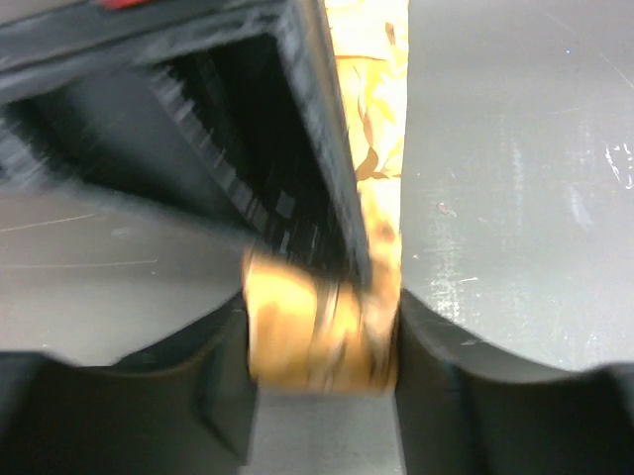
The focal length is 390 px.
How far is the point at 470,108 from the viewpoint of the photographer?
15.4cm

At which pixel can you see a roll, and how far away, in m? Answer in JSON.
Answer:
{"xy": [317, 332], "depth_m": 0.107}

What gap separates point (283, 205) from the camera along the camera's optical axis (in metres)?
0.094

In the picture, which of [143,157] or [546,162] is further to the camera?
[546,162]

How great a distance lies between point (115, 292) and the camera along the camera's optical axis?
0.149 metres

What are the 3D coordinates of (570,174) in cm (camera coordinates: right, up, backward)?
(9.8, 2.5, -15.2)

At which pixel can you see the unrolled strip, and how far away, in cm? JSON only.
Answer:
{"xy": [381, 99], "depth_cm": 13.8}

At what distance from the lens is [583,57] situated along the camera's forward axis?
15.5 centimetres

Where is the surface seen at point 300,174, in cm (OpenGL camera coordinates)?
(-0.5, 1.4, -8.7)

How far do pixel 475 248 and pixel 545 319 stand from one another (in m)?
0.038

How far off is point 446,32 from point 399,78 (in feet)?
0.125

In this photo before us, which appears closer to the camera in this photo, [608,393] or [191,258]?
[608,393]

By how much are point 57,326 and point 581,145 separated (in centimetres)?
21.8

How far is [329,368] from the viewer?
0.350 feet

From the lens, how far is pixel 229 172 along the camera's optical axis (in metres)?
0.085

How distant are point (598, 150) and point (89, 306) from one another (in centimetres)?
21.0

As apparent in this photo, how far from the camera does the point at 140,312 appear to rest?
0.488 ft

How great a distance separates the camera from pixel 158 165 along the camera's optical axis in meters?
0.083

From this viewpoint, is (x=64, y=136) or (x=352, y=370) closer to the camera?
(x=64, y=136)
